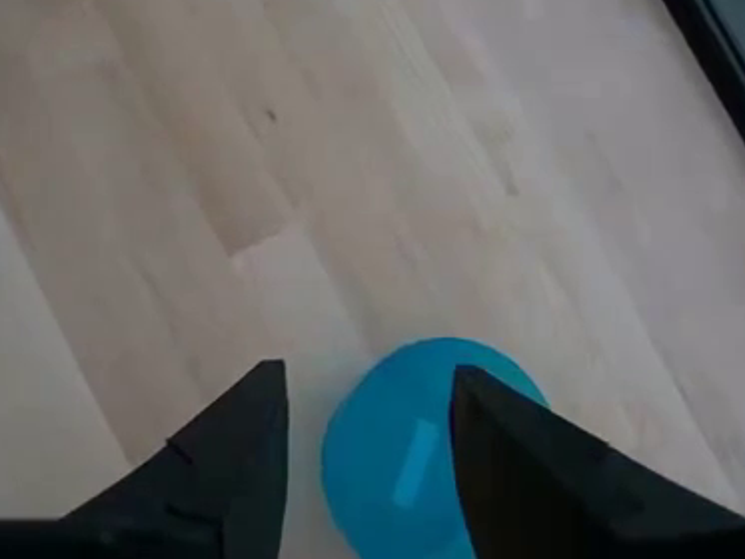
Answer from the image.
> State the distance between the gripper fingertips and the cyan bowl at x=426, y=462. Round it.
roughly 24cm
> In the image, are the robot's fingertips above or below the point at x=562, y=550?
above
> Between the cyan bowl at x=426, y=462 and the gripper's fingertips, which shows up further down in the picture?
the cyan bowl at x=426, y=462
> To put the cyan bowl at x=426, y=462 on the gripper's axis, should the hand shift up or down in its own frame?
down
